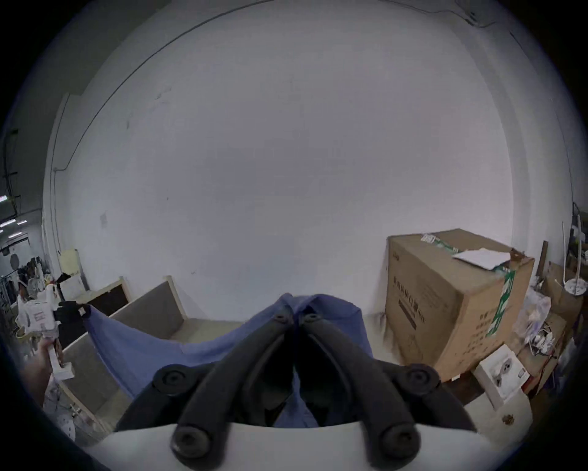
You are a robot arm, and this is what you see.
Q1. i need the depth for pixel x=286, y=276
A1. Approximately 992mm

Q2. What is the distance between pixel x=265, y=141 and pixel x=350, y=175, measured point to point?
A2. Approximately 486mm

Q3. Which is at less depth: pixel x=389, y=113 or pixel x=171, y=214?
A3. Pixel x=389, y=113

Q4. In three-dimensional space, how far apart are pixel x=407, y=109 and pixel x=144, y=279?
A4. Approximately 2368mm

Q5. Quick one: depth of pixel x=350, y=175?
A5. Approximately 826mm

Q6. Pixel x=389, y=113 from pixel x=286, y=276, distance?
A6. Approximately 1101mm

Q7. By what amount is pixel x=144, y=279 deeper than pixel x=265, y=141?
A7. Approximately 343mm

